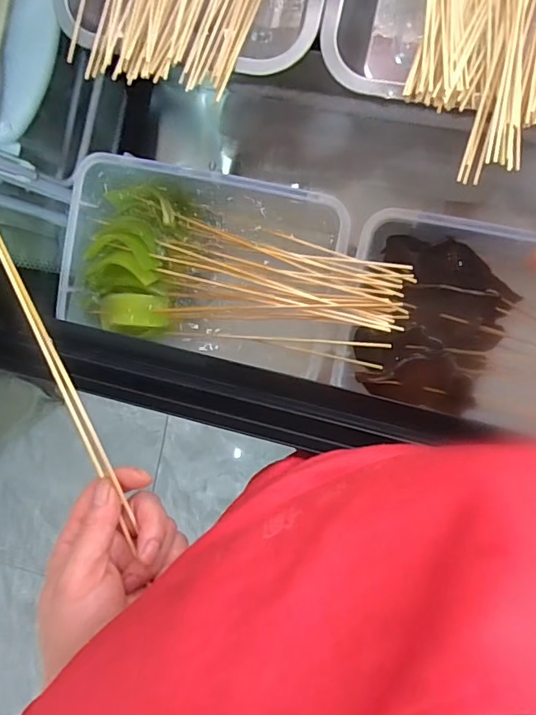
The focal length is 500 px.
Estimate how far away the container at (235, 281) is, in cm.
46.3
